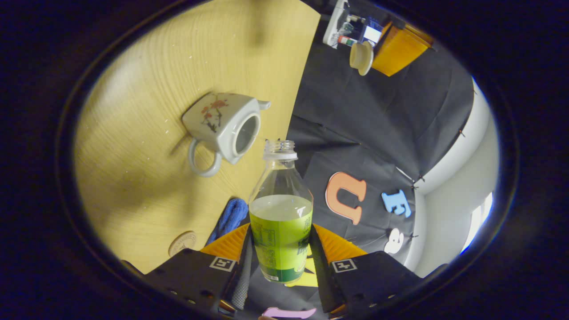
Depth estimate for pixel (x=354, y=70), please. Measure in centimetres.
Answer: 76.7
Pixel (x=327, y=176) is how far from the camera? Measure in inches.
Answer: 31.2
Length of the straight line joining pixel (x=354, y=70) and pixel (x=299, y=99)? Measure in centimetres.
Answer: 55.5
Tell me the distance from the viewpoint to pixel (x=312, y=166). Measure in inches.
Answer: 31.5
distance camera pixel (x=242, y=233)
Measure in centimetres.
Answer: 10.9
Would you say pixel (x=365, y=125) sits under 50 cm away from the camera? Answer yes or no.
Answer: No.
